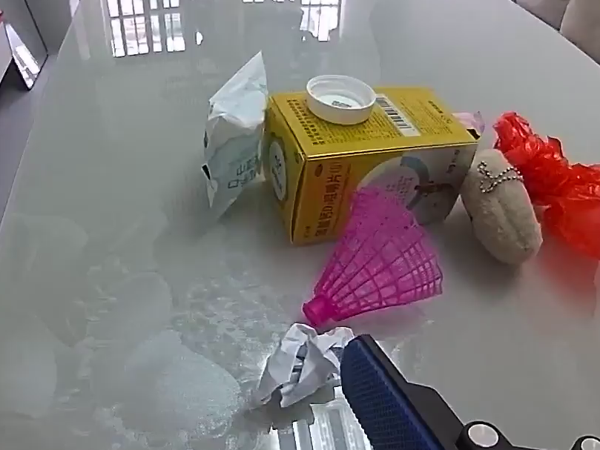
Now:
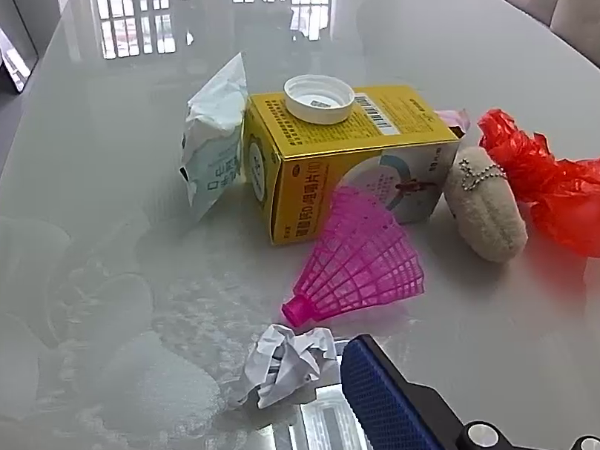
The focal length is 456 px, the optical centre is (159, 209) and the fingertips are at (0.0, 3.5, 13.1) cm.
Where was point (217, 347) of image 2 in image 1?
[237, 346]
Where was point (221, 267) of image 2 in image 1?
[240, 265]
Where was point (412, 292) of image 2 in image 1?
[431, 293]
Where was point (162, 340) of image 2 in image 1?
[182, 339]
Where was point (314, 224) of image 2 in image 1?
[333, 223]
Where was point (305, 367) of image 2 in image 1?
[328, 366]
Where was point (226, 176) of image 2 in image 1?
[246, 175]
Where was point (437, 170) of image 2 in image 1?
[455, 172]
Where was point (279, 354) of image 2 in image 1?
[302, 353]
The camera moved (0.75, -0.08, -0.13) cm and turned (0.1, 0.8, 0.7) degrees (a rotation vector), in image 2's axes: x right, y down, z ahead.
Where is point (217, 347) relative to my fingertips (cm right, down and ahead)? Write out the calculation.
Same point in image 1: (237, 346)
Lens distortion: too large to triangulate
Depth by eye ~ 22.4 cm
Right of the camera ~ 2.9 cm
Down from the camera ~ 7.0 cm
From the fingertips = (right, down, depth) - fingertips = (2.9, 7.0, 22.4) - (0.0, 3.5, 13.1) = (2.9, 3.5, 9.3) cm
If I closed now, would that point be between the fingertips? no
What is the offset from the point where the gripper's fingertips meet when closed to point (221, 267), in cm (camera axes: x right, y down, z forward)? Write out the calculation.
Same point in image 1: (240, 265)
Lens distortion: small
Corrected for the turn = (240, 265) rotated by (-0.1, -0.8, -0.7) degrees = (234, 265)
Disparity in x = 234 - 221 = 13 px
Pixels from centre = 234 - 159 = 75 px
Depth = (focal length * move right - pixels from centre * move ahead) / disparity = (456 * 0.75 - 75 * (-0.13)) / 13 = (342 - (-9.75)) / 13 = 351.75 / 13 = 27.1 cm
Right of the camera = (x - centre x) * depth / focal length = (221 - 159) * 27.1 / 456 = 3.7 cm
Down from the camera = (y - centre y) * depth / focal length = (267 - 209) * 27.1 / 456 = 3.4 cm
From the fingertips = (right, down, depth) - fingertips = (3.7, 3.4, 27.1) - (0.0, 3.5, 13.1) = (3.7, -0.1, 14.0) cm
If I closed now, would that point be between the fingertips? no
